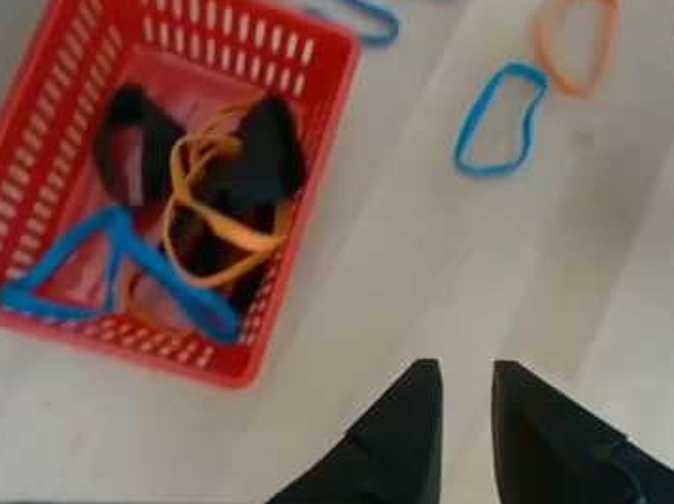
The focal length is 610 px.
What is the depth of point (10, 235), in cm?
23.6
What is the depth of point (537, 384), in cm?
9.4
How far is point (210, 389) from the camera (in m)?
0.275
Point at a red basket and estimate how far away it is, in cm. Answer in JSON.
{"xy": [153, 25], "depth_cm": 27.1}
